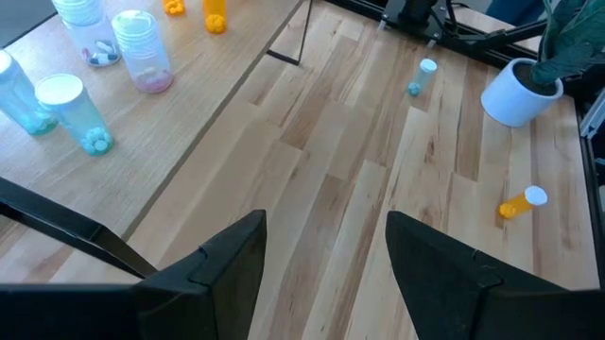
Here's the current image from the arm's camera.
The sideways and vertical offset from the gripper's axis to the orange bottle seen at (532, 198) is 11.4 in to the right and 4.5 in down.
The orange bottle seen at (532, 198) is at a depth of 15.7 in.
